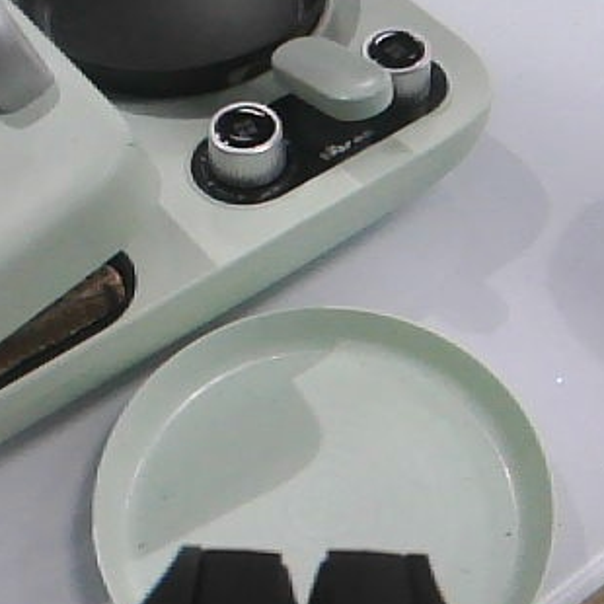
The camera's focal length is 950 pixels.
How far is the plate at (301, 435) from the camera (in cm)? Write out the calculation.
Actual size: about 18.2 cm
Edges: (105, 446), (550, 499)
Apparent size = sqrt((550 - 105)^2 + (499 - 446)^2) = 448 px
Depth = focal length * actual size / apparent size = 950 * 18.2 / 448 = 38.6 cm
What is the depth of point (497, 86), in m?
0.533
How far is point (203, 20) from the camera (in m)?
0.479
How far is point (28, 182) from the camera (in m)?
0.327
